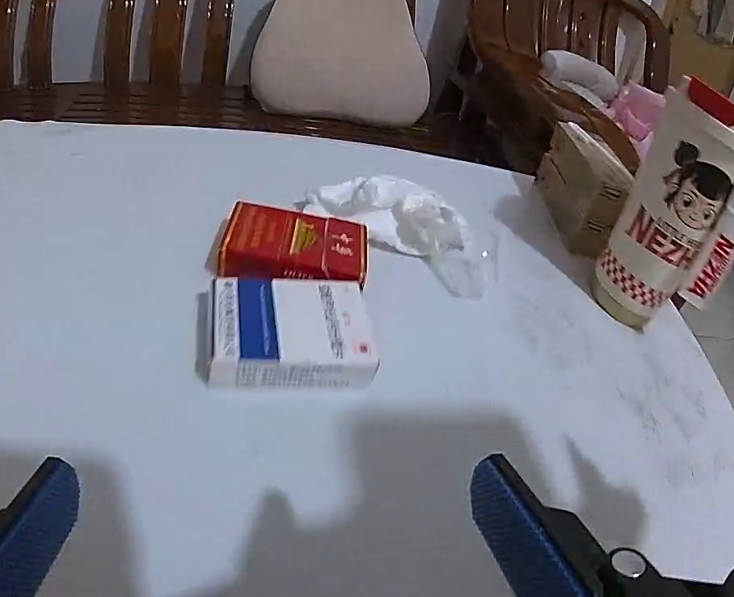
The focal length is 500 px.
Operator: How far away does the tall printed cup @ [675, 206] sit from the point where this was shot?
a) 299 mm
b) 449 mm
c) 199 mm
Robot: a) 299 mm
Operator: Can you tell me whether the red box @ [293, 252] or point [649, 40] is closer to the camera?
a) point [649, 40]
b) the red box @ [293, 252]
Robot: b) the red box @ [293, 252]
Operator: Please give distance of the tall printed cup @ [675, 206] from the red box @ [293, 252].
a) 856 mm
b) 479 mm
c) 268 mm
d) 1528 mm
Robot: c) 268 mm
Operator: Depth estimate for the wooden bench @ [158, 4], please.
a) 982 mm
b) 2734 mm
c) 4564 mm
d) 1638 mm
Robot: a) 982 mm
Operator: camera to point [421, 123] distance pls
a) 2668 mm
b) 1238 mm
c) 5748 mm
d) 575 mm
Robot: b) 1238 mm
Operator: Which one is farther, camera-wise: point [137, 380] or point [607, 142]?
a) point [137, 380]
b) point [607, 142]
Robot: b) point [607, 142]
